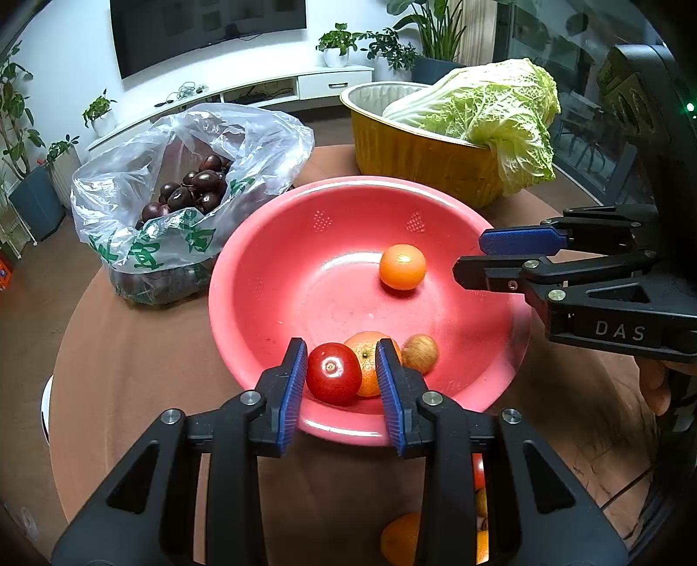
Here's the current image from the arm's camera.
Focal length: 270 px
Relative to the camera, pixel (x=317, y=247) sits at a depth of 22.0 cm.
Measured from the camera, pixel (x=359, y=150) is 29.9 cm away.
The vector from pixel (x=396, y=458) to pixel (x=550, y=367) has a length of 14.3 cm.
Depth comparison of pixel (x=550, y=367) and pixel (x=288, y=68): the farther is pixel (x=288, y=68).
When pixel (x=396, y=458) and pixel (x=545, y=362) are compared by camera distance, the farther is pixel (x=545, y=362).
